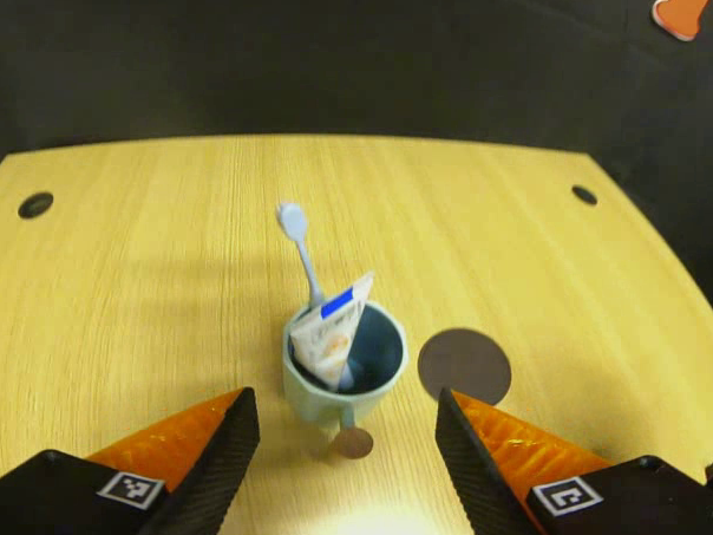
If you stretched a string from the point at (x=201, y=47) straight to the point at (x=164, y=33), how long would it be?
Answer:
About 5.5cm
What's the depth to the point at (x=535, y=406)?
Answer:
About 32.8cm
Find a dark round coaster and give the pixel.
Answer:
(x=464, y=365)
